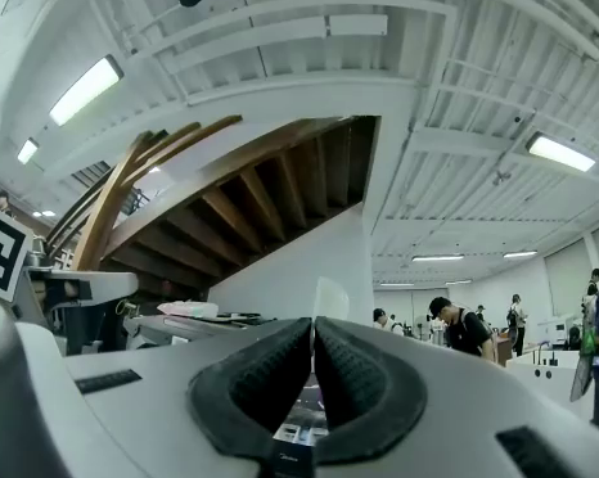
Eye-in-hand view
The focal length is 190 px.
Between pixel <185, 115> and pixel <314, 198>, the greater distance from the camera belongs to pixel <314, 198>.
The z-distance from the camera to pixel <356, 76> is 895mm.
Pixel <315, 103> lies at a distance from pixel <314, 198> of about 958mm.
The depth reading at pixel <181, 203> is 1083mm.
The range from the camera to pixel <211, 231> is 1608mm.
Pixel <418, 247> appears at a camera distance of 3594mm.
